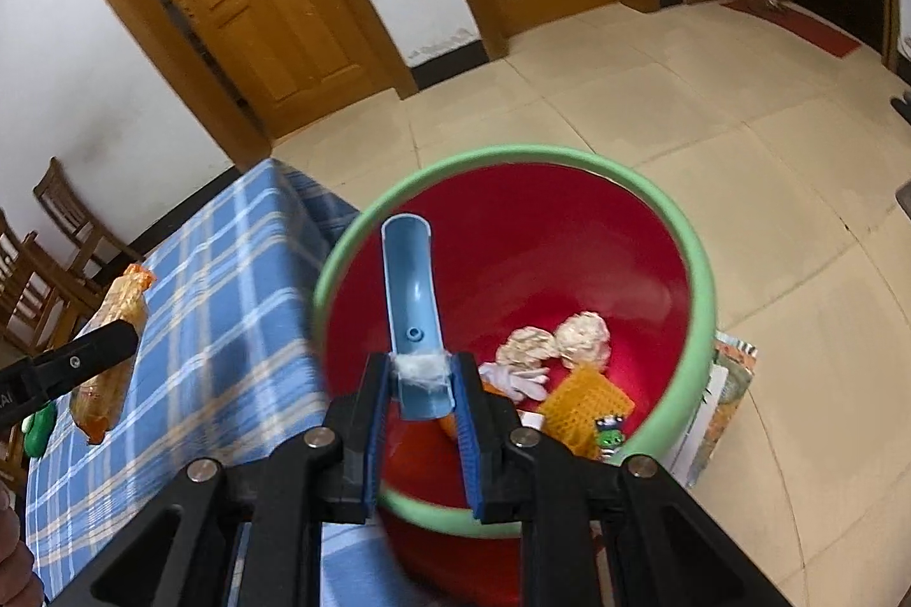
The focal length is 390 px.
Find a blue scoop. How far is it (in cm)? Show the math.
Pixel: (411, 294)
Edge pixels: (389, 321), (438, 313)
Span in the image = √((438 - 389)² + (321 - 313)²) = 50 px
True span ≈ 1.8 cm
Distance = focal length × true span / span in the image = 390 × 1.8 / 50 = 14.0 cm
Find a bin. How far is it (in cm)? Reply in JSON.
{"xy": [697, 281], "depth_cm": 14.3}
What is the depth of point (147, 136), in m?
1.586
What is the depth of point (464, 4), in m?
1.400
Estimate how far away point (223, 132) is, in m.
1.680
